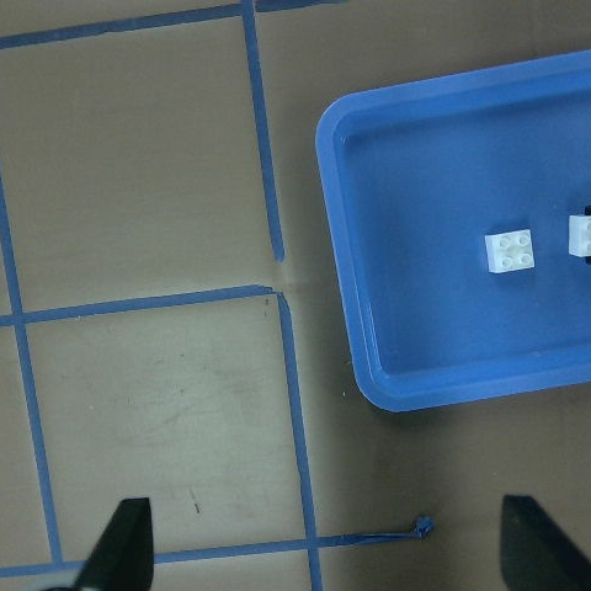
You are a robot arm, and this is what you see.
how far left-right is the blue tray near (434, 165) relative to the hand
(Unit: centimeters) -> 11.3cm right
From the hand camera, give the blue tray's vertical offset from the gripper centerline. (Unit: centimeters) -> 13.3cm up
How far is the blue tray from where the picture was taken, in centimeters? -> ~49.3cm
